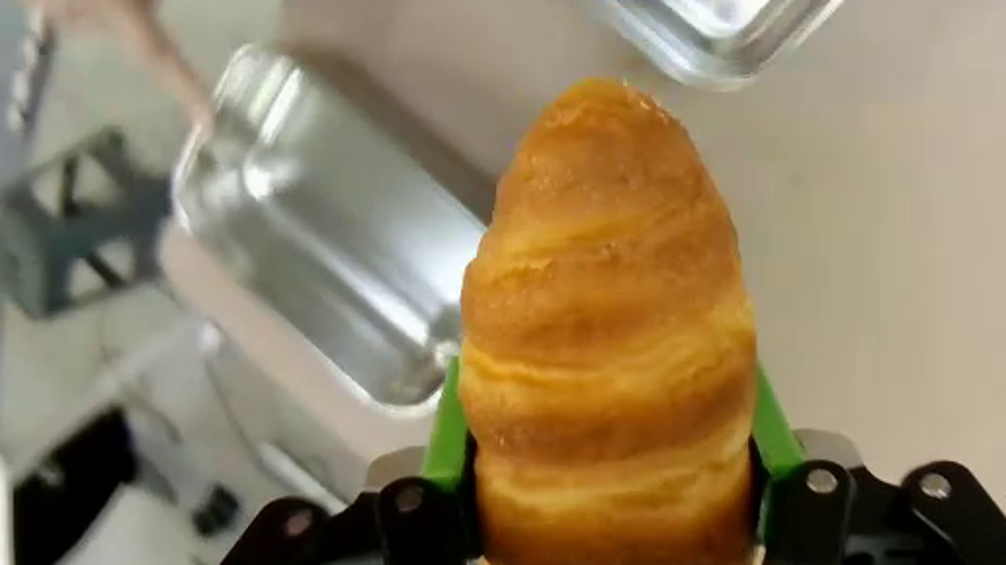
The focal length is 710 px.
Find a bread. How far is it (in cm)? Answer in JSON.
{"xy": [608, 321], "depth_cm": 10.3}
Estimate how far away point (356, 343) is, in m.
0.373
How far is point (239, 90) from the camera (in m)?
0.333
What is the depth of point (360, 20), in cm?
34.8
